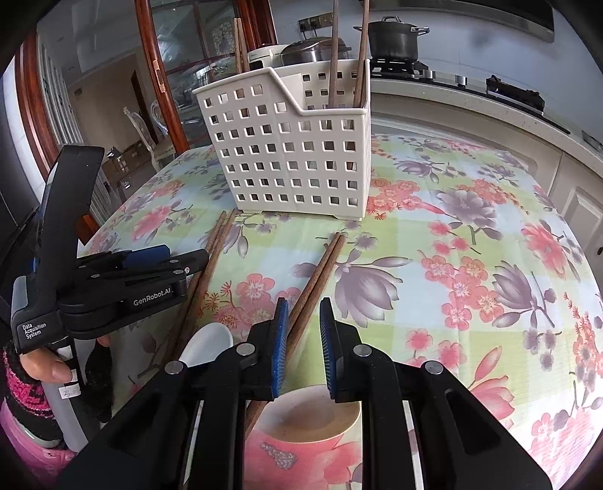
**Between the spot at pixel column 313, row 97 and the spot at pixel column 415, row 126, which is further from where the shot was taken?**
That's the spot at pixel column 415, row 126.

**Between the spot at pixel column 328, row 342 and the spot at pixel column 448, row 331, which is further from where the shot was taken?**
That's the spot at pixel column 448, row 331.

**Between the spot at pixel column 257, row 397 and the spot at pixel column 234, row 192, which is further from where the shot was taken?**
That's the spot at pixel column 234, row 192.

**what is distance of the spot at pixel column 159, row 247 to the camera
Use millimetres.**
It's roughly 209 millimeters from the lens.

